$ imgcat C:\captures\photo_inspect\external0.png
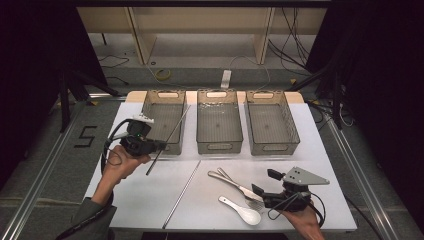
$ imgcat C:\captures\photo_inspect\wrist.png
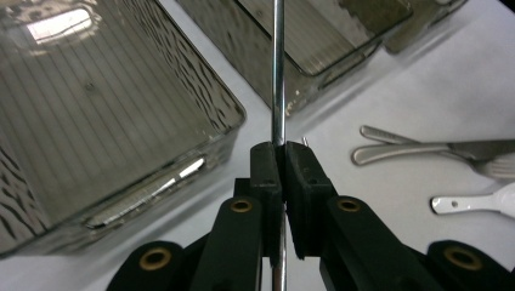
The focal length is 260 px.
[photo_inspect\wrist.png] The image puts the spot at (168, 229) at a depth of 0.21 m.
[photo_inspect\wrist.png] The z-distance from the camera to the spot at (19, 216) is 0.18 m.
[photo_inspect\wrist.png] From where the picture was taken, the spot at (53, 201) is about 0.20 m away.
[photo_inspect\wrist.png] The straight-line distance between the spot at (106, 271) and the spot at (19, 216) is 0.07 m.
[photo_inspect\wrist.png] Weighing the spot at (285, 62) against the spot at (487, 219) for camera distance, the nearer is the spot at (285, 62).
